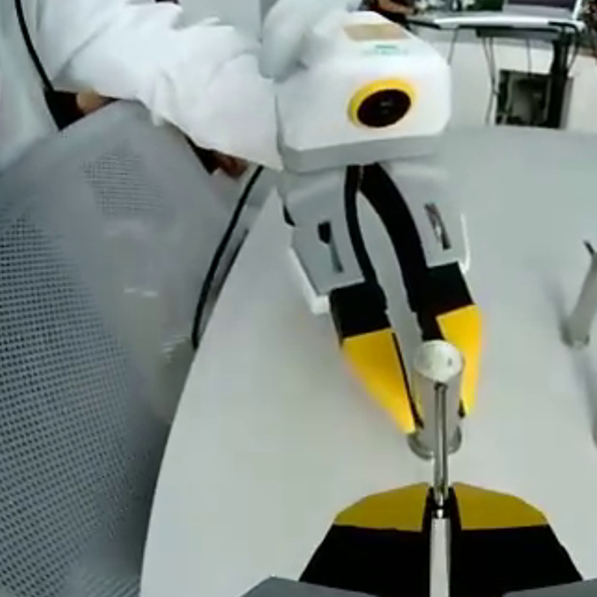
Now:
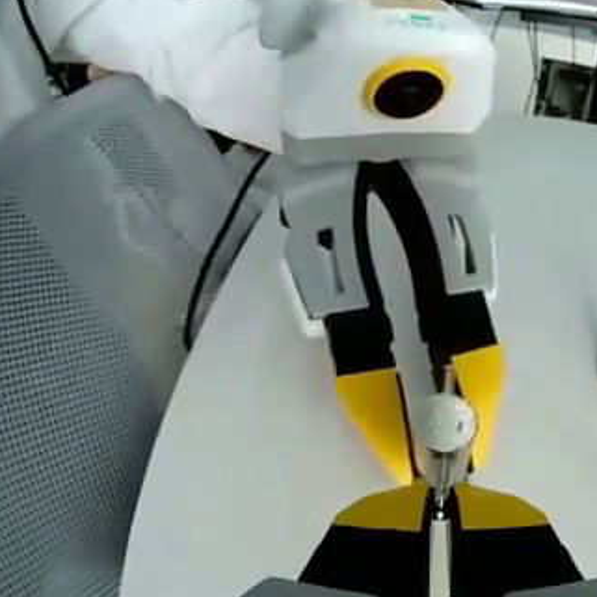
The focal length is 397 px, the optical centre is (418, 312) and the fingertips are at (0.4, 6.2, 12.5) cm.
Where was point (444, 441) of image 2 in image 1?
[438, 373]
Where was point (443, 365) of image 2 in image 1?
[430, 323]
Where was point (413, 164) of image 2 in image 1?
[391, 164]
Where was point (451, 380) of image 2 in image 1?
[437, 332]
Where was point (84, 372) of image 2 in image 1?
[98, 380]
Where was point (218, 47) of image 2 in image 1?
[214, 74]
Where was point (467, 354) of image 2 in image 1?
[449, 313]
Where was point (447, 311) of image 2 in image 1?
[429, 280]
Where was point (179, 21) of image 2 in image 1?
[177, 50]
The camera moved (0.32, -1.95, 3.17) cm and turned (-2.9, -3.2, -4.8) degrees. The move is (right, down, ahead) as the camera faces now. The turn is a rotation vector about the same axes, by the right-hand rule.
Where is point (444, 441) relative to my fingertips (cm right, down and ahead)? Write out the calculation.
Same point in image 1: (438, 373)
Lens distortion: small
Without the rotation = (438, 373) rotated by (2.9, 3.2, 4.8) degrees = (456, 355)
Disparity in y = 355 - 441 = -86 px
Pixels from centre = 355 - 312 = 43 px
Depth = (focal length × move down - pixels from centre × move ahead) / disparity = (397 × (-1.95) - 43 × 3.17) / (-86) = (-774.15 - 136.31) / (-86) = -910.46 / (-86) = 10.6 cm
Right of the camera ≈ 0.7 cm
Down from the camera ≈ 3.6 cm
Offset = (right, down, depth) - fingertips = (0.7, 3.6, 10.6) - (0.4, 6.2, 12.5) = (0.3, -2.6, -1.9) cm
Between the fingers? no
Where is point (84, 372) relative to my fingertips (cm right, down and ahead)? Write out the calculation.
Same point in image 1: (98, 380)
Lens distortion: too large to triangulate
Depth ≈ 16.4 cm
Right of the camera ≈ -19.0 cm
Down from the camera ≈ 3.4 cm
Offset = (right, down, depth) - fingertips = (-19.0, 3.4, 16.4) - (0.4, 6.2, 12.5) = (-19.4, -2.8, 3.9) cm
Between the fingers? no
